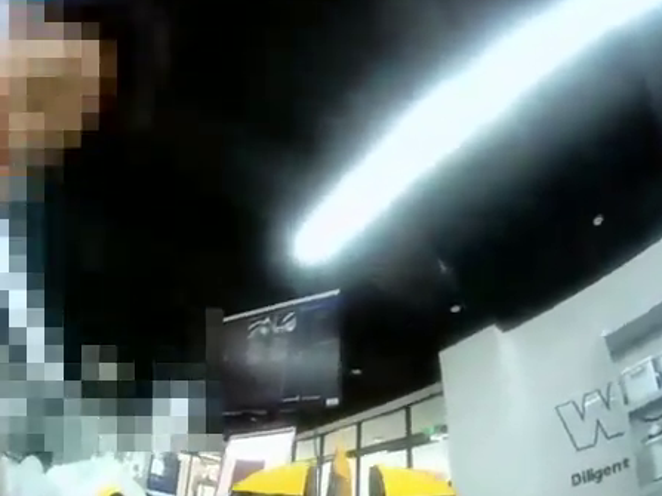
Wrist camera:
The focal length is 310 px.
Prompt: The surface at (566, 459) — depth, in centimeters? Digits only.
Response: 141

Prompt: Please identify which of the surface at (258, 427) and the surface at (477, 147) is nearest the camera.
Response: surface at (258, 427)

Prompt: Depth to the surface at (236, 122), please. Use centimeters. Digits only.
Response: 183

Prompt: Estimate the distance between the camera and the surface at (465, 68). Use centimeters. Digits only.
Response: 156

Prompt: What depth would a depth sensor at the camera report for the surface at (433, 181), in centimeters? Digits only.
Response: 214

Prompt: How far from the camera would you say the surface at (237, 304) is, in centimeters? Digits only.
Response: 270

